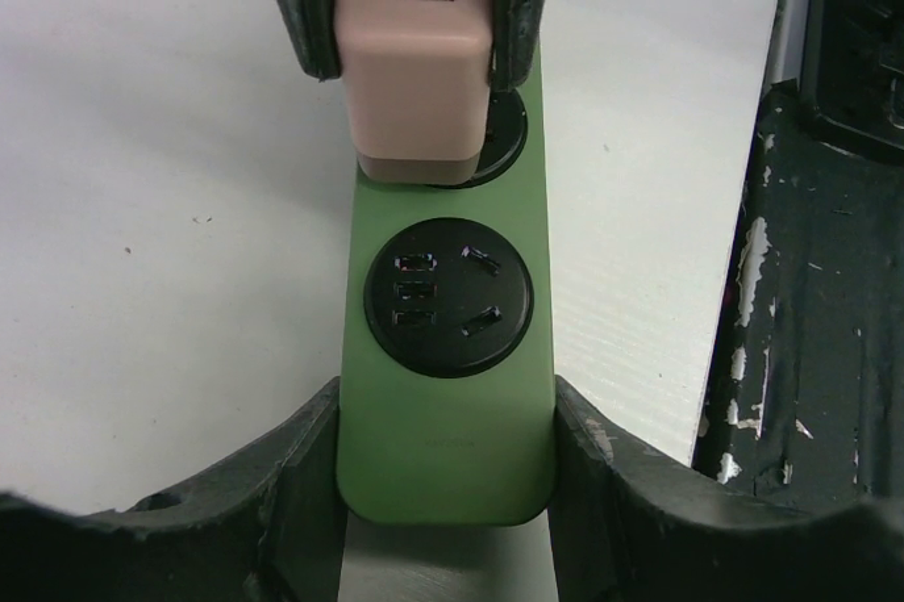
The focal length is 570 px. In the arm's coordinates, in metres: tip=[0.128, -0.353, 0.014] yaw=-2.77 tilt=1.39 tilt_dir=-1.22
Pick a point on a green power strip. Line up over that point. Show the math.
Green power strip: at (446, 459)
Where the gripper would land: (450, 388)
Error right in the picture: about -0.003 m
Error up in the picture: about -0.025 m
Picture right, in the arm's axes = (cos(yaw), sin(yaw)) = (cos(-2.77), sin(-2.77)) = (-0.932, -0.363)
Picture up, in the arm's axes = (-sin(yaw), cos(yaw)) = (0.363, -0.932)
Move = error right * picture right + error up * picture up = -0.003 * (-0.932, -0.363) + (-0.025) * (0.363, -0.932) = (-0.006, 0.024) m
Goal = tip + move = (0.128, -0.353) + (-0.006, 0.024) = (0.122, -0.329) m
Distance to move = sqrt((-0.006)^2 + 0.024^2) = 0.025 m
Already lined up (within 0.02 m)? 0.025 >= 0.02, so no
